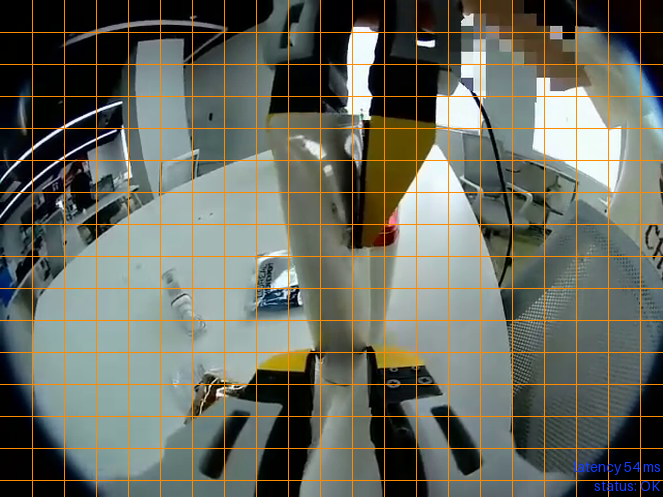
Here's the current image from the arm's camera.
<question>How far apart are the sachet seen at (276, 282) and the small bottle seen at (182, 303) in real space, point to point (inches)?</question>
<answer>4.8</answer>
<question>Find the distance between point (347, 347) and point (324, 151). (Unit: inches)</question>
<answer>3.5</answer>
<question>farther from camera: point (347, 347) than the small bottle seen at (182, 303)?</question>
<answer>nope</answer>
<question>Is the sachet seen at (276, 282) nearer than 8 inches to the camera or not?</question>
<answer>nope</answer>
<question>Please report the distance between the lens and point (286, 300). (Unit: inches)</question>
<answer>9.4</answer>
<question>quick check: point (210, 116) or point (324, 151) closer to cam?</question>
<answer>point (324, 151)</answer>
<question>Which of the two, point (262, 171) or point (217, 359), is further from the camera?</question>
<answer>point (262, 171)</answer>
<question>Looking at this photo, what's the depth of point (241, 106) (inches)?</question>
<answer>90.0</answer>
